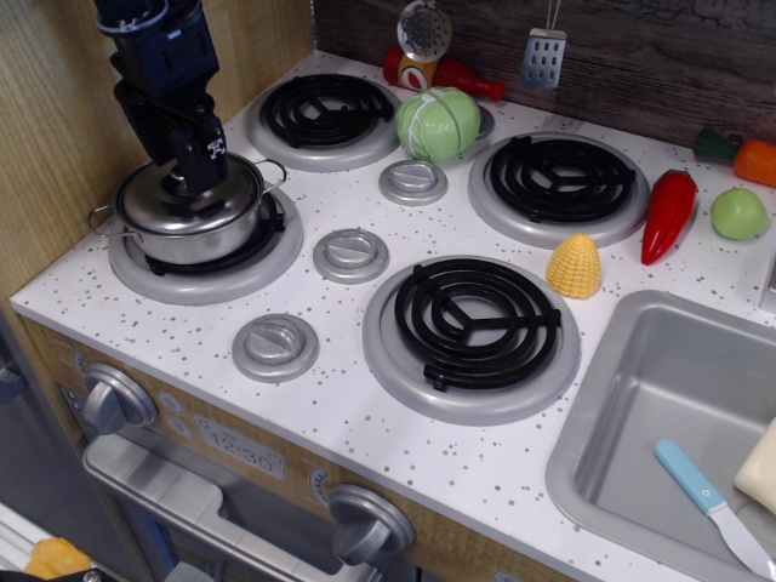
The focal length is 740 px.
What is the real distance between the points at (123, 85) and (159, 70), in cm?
6.9
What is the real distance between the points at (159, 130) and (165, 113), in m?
0.037
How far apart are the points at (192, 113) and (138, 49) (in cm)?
4.3
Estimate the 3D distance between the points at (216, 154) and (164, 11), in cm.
8.0
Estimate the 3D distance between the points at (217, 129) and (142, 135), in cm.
6.8
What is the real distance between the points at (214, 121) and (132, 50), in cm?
5.7
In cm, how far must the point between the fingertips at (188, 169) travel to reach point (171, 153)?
2.3
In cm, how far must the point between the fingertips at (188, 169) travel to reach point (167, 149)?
2.4
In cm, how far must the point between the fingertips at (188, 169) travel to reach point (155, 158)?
2.5
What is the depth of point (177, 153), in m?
0.430
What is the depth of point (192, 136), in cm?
42.2
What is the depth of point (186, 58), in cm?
42.0
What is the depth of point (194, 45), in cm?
42.0
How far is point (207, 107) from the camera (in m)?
0.410
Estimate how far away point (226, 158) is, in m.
0.449
